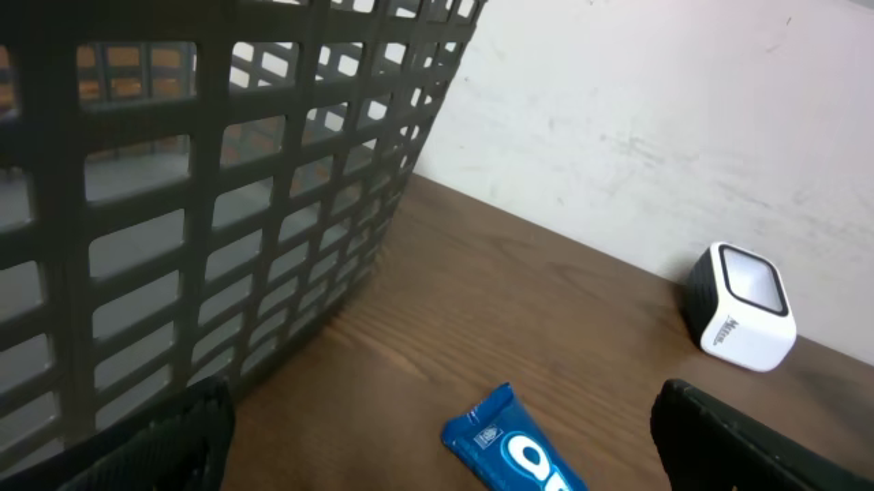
(1) How much farther forward along the gripper's pointing direction is the grey basket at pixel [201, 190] than the fingertips?
(1) 4.8 cm
(2) 3.3 cm
(3) 2.2 cm
Solution: (1) 4.8 cm
(2) is the grey basket more right than the gripper fingers
(1) No
(2) Yes
Solution: (1) No
(3) Is the blue Oreo pack to your left, gripper-wise?
(1) No
(2) Yes
Solution: (1) No
(4) From the hand camera, give the blue Oreo pack's vertical offset from the gripper centerline.
(1) 15.4 cm down
(2) 15.4 cm up
Solution: (1) 15.4 cm down
(5) Tool tip moves 17 cm along its heading. Still short of the blue Oreo pack afterwards?
(1) Yes
(2) No
Solution: (2) No
